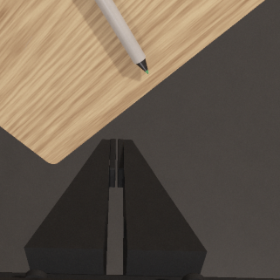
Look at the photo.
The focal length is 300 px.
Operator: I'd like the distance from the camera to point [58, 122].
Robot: About 0.305 meters from the camera.
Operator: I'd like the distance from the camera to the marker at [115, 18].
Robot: About 0.239 meters from the camera.
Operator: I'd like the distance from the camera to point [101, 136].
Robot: About 0.317 meters from the camera.
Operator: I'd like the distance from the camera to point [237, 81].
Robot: About 0.289 meters from the camera.
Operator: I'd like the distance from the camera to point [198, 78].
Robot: About 0.286 meters from the camera.
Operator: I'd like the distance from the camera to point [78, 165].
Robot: About 0.338 meters from the camera.
